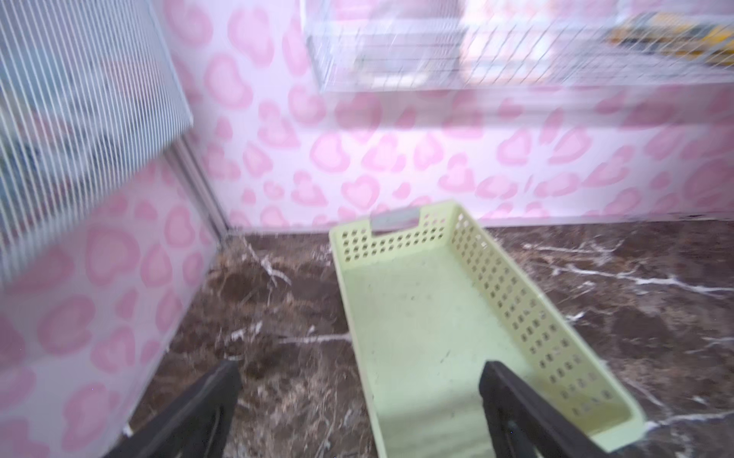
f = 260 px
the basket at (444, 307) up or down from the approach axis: down
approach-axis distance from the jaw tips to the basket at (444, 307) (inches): 8.6
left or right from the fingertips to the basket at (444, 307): right
